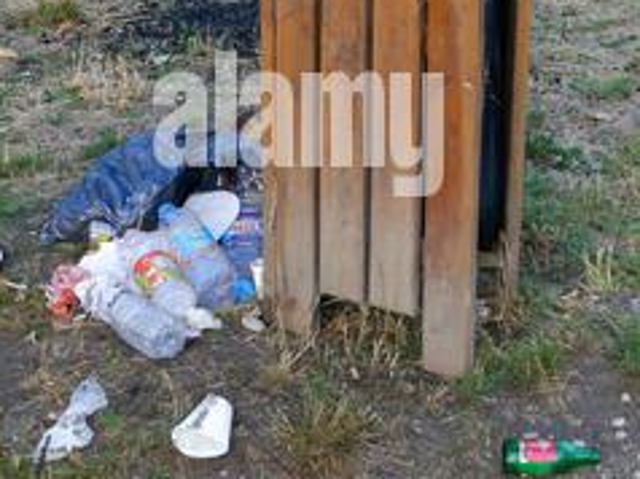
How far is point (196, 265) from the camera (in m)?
3.201
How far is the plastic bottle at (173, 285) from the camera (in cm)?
307.8
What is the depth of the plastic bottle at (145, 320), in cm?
299.4
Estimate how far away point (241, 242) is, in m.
3.292
